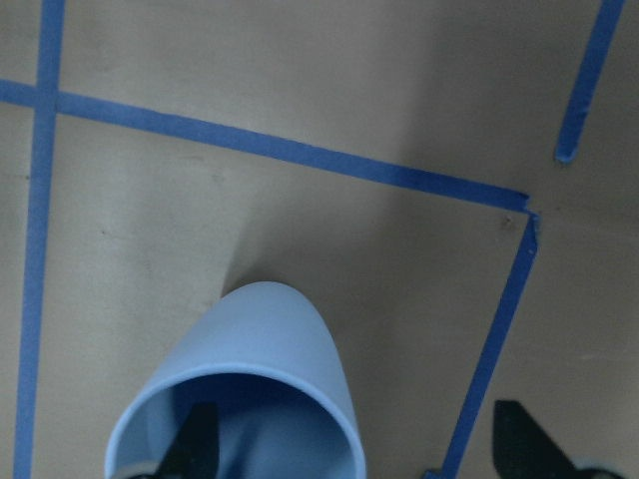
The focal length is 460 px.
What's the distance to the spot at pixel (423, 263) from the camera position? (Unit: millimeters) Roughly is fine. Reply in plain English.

The depth is 231 mm.

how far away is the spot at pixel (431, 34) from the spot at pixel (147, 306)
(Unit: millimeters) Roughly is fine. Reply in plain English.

roughly 188 mm

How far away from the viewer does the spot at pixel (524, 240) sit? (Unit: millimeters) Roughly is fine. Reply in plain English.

229 mm.

